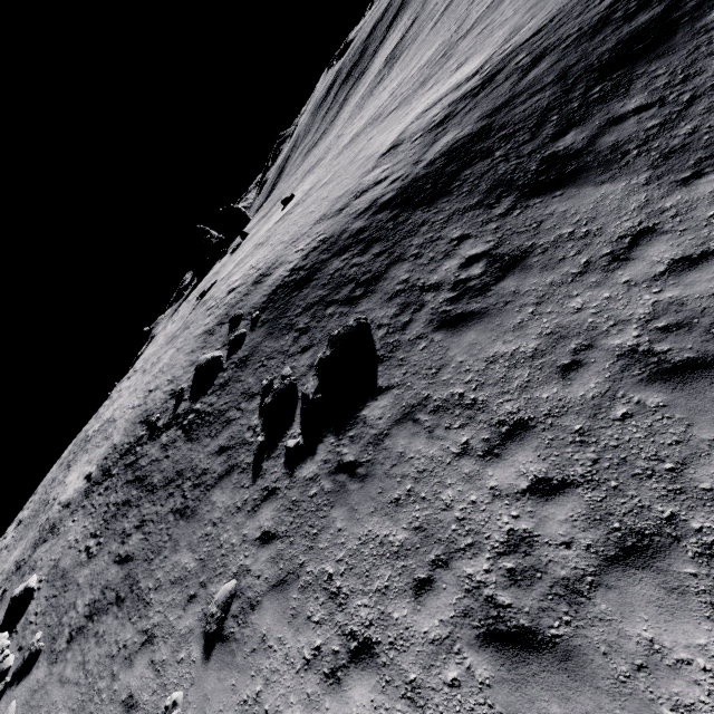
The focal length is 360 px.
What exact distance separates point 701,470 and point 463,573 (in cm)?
323

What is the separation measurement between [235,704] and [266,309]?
12.9m

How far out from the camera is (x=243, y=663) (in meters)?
6.48

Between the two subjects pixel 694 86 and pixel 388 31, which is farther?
pixel 388 31

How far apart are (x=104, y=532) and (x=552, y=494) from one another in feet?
48.4

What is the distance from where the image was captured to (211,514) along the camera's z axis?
31.8ft

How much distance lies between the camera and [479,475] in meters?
5.86

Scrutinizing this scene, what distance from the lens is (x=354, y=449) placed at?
7.96 metres

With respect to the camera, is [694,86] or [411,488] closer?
[411,488]

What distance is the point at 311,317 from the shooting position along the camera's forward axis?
12.9 meters

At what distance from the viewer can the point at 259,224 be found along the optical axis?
180 feet

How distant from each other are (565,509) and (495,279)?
5.04 m

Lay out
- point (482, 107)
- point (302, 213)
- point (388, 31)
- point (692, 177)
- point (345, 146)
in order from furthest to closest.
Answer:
point (388, 31) > point (345, 146) > point (302, 213) > point (482, 107) > point (692, 177)

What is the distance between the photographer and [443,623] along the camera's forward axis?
16.3 ft

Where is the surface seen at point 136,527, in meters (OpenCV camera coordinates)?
(-7.18, 5.55, 11.64)

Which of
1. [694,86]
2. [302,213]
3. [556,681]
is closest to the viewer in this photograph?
[556,681]

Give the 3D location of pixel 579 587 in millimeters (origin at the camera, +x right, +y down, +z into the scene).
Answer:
(2669, 2763, 4281)

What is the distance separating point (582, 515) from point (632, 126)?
8435 millimetres

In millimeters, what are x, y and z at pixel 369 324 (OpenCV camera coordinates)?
(362, -929, 10078)

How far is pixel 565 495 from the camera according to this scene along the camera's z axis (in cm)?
493

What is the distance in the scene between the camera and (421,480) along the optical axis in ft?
21.3

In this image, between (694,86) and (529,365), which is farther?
(694,86)

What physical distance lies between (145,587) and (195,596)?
2.38m
